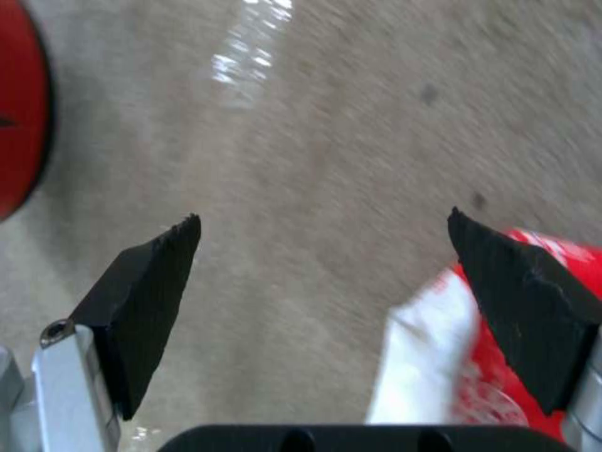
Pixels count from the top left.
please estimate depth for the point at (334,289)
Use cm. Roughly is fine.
20 cm.
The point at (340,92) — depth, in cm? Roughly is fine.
20 cm.
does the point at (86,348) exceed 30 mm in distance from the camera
Yes.
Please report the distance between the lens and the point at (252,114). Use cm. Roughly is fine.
22 cm.
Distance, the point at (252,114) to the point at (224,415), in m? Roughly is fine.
0.17 m.
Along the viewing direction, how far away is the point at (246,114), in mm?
225 mm.
